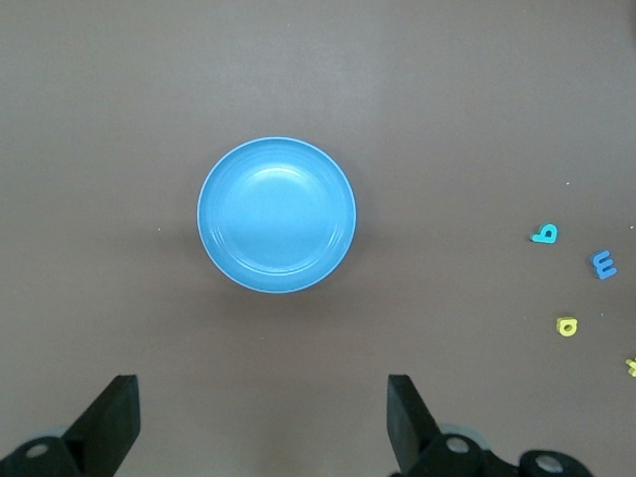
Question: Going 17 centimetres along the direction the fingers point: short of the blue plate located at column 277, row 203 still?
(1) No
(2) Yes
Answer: 2

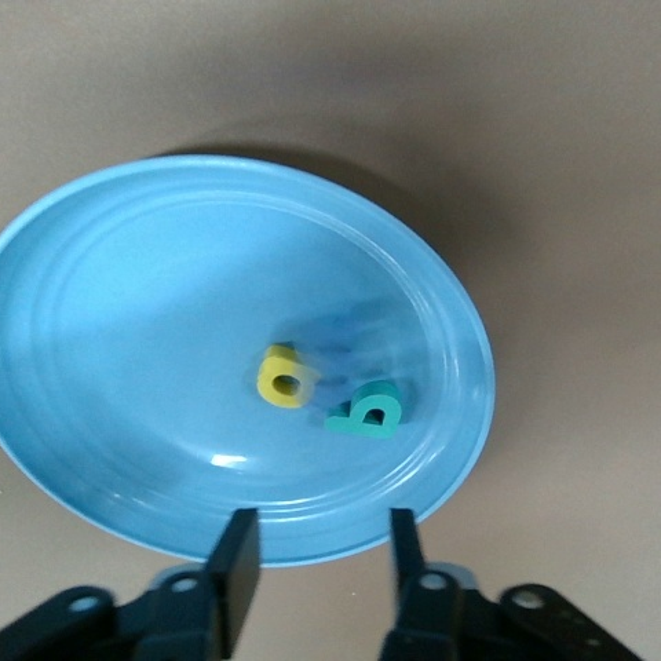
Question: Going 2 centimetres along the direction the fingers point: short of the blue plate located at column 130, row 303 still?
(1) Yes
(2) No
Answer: 1

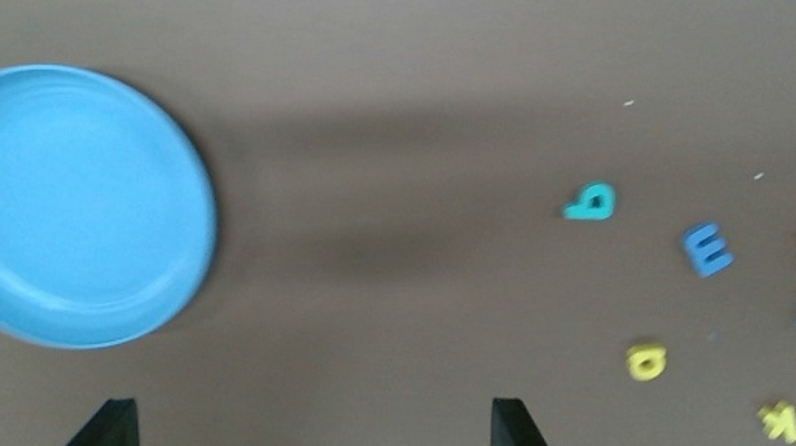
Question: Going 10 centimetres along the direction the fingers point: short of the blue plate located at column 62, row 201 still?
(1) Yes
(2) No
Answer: 1

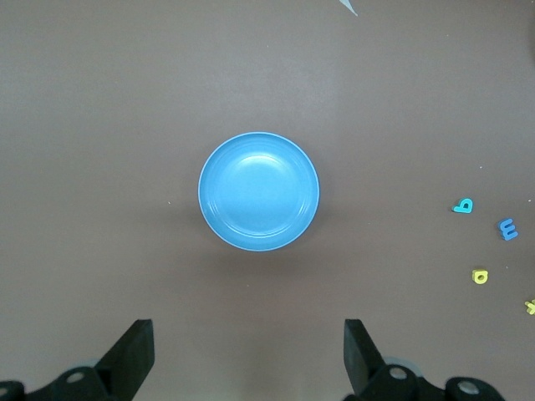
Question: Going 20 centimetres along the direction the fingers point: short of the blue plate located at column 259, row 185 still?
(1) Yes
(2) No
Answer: 1

